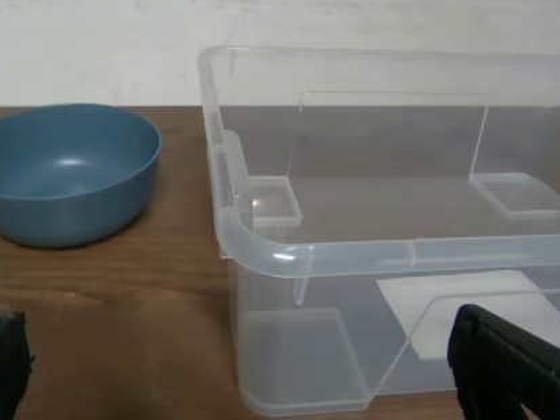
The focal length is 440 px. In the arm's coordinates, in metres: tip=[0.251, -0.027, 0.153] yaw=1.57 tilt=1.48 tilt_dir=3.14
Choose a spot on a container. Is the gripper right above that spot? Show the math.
Container: at (438, 180)
Going straight down, the gripper lands: below the picture
Offset right in the picture: about 0.230 m
Offset up in the picture: about 0.332 m
Picture right, in the arm's axes = (cos(yaw), sin(yaw)) = (cos(1.57), sin(1.57)) = (0.001, 1.000)
Picture up, in the arm's axes = (-sin(yaw), cos(yaw)) = (-1.000, 0.001)
Move = offset right * picture right + offset up * picture up = 0.230 * (0.001, 1.000) + 0.332 * (-1.000, 0.001) = (-0.332, 0.230) m
New position = tip + move = (0.251, -0.027) + (-0.332, 0.230) = (-0.081, 0.203) m
Distance to move = sqrt((-0.332)^2 + 0.230^2) = 0.404 m
Lined up (within 0.02 m)? 0.404 >= 0.02, so no
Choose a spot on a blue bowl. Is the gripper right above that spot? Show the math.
Blue bowl: at (53, 168)
Going straight down, the gripper lands: below the picture
Offset right in the picture: about -0.161 m
Offset up in the picture: about 0.307 m
Picture right, in the arm's axes = (cos(yaw), sin(yaw)) = (cos(1.57), sin(1.57)) = (0.001, 1.000)
Picture up, in the arm's axes = (-sin(yaw), cos(yaw)) = (-1.000, 0.001)
Move = offset right * picture right + offset up * picture up = -0.161 * (0.001, 1.000) + 0.307 * (-1.000, 0.001) = (-0.307, -0.161) m
New position = tip + move = (0.251, -0.027) + (-0.307, -0.161) = (-0.056, -0.188) m
Distance to move = sqrt((-0.307)^2 + (-0.161)^2) = 0.347 m
Lined up (within 0.02 m)? 0.347 >= 0.02, so no
